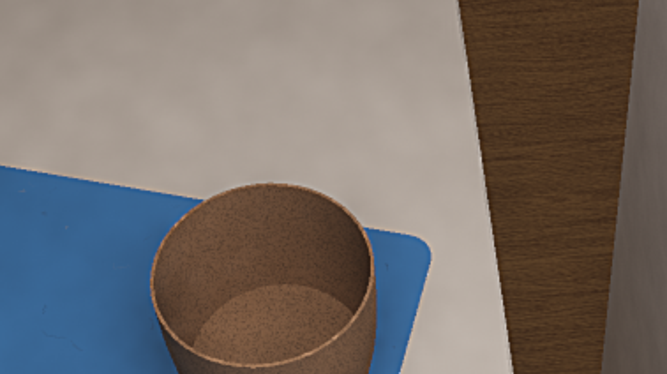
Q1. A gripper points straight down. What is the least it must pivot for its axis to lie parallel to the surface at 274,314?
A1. 90 degrees

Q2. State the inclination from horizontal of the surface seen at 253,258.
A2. 83 degrees

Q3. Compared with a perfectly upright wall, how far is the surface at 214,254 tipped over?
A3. 4 degrees

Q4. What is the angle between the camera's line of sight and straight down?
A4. 39 degrees

